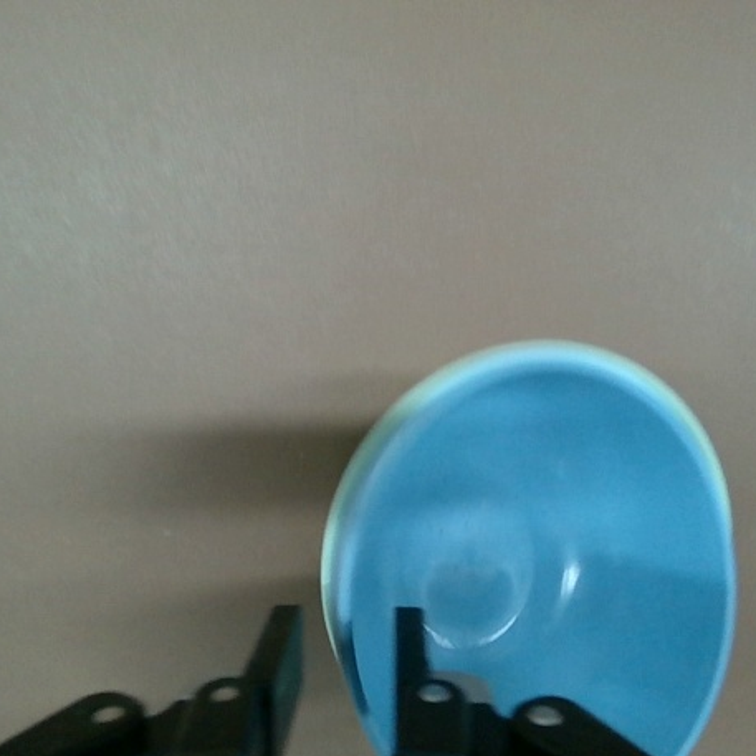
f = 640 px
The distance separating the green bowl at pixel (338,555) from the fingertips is 24 millimetres.
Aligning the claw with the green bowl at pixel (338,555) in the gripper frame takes 3 millimetres left and 20 millimetres up.
